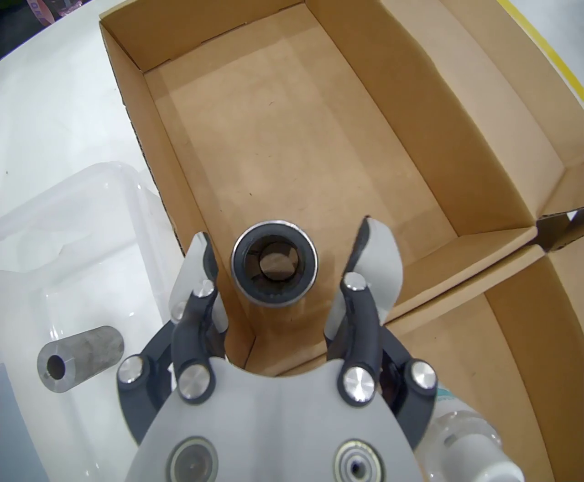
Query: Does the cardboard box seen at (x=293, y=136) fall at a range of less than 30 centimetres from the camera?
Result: Yes
